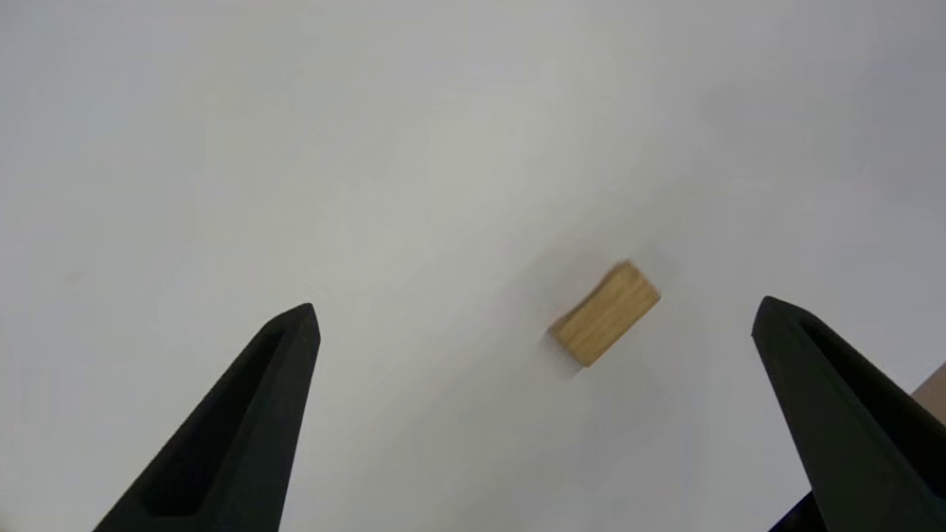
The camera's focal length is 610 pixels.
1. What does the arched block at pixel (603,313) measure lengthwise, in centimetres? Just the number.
6.2
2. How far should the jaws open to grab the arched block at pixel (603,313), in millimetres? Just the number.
30
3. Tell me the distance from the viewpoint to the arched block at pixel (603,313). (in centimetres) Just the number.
34.0
